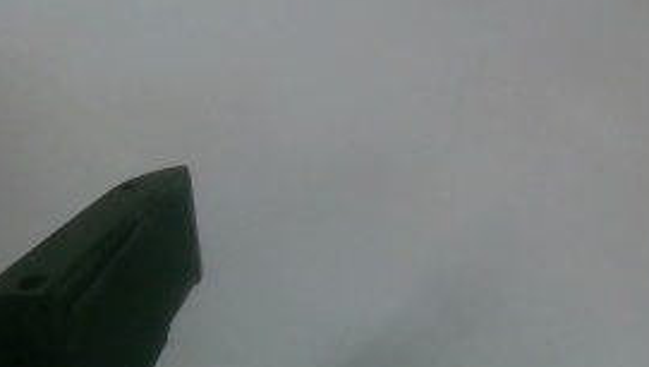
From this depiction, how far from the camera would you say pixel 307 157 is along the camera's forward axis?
0.684ft

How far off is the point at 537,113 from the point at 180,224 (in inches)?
7.29

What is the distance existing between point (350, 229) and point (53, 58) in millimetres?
170

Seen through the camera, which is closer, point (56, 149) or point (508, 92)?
point (56, 149)

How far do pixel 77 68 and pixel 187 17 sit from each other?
62mm

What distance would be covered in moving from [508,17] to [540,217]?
14.7 centimetres

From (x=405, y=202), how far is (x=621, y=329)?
82mm

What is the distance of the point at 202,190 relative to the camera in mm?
197

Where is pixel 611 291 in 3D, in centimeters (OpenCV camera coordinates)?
(9.4, 3.6, 16.3)

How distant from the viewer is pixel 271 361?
0.153 m

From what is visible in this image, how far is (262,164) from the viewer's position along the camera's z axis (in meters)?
0.206

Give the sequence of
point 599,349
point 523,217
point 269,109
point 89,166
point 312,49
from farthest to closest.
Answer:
point 312,49 > point 269,109 > point 89,166 > point 523,217 > point 599,349

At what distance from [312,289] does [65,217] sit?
9.1cm

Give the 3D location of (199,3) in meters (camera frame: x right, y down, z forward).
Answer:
(-0.068, -0.100, 0.291)

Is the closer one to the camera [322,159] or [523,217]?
[523,217]

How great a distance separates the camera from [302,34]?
0.270 m

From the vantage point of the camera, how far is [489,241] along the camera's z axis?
178mm

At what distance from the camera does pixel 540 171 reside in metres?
0.200

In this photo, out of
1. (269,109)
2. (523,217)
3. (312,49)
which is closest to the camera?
(523,217)

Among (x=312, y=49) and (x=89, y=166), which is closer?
(x=89, y=166)

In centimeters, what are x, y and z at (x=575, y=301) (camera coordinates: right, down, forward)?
(8.1, 3.8, 16.1)

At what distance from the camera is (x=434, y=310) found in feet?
0.527

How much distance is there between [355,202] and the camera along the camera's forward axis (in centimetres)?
19.2
